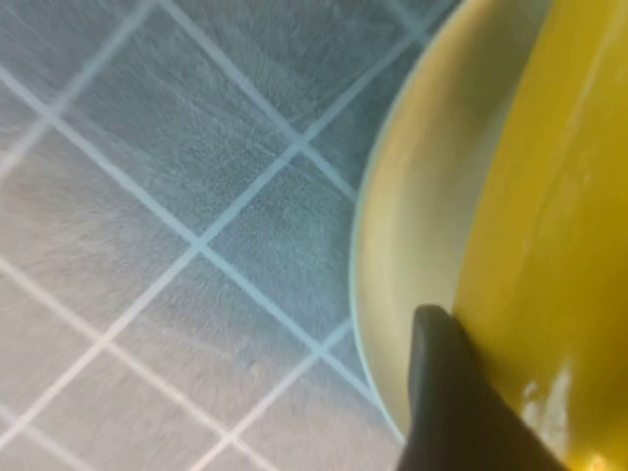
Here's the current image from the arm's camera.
- measured depth of the pale round plate at (411, 226): 15.9 centimeters.
- measured depth of point (339, 87): 15.0 centimeters.
- measured depth of point (182, 295): 16.6 centimeters.
